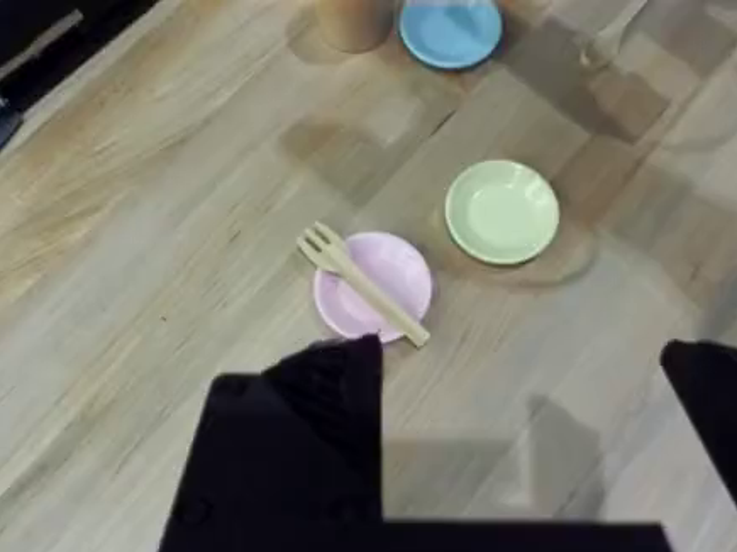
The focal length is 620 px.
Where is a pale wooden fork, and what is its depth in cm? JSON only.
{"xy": [324, 248], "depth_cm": 41.7}
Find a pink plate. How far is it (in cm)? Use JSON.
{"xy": [387, 256], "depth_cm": 42.5}
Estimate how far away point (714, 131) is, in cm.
46.5
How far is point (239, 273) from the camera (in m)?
0.43
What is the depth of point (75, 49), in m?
0.47
